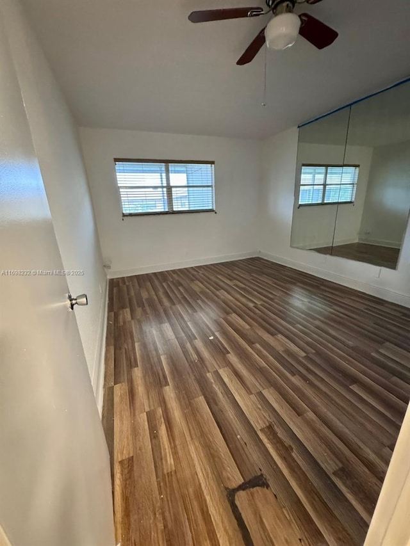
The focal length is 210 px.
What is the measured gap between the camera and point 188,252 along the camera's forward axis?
461cm

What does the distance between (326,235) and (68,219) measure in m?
4.01

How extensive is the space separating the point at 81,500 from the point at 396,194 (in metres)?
4.27

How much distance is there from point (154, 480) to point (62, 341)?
92 centimetres

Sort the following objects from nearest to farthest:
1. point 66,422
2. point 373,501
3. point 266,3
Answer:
point 66,422, point 373,501, point 266,3

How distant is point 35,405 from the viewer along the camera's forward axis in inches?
16.2

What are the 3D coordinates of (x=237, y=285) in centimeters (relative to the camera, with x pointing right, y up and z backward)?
(55, -21, -350)

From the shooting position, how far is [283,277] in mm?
3824

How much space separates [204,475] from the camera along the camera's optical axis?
3.47ft

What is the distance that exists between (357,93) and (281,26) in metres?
2.08

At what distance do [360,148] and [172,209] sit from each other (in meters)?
3.33

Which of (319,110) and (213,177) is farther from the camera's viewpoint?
(213,177)

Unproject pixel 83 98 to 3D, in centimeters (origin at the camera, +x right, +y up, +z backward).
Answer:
(-145, 209, -254)

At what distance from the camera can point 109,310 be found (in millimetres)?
2760

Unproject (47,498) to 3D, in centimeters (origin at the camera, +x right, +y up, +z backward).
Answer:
(-29, -42, -39)

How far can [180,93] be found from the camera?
2537 millimetres

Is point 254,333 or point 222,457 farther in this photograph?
point 254,333

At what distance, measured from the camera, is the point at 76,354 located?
0.80 meters

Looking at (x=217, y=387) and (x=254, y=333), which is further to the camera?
(x=254, y=333)

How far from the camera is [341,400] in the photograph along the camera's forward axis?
144 centimetres

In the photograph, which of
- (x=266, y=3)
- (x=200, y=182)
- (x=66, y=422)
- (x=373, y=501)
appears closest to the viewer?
(x=66, y=422)

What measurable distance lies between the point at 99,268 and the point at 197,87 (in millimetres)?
2615

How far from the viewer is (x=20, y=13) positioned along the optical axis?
1314 millimetres
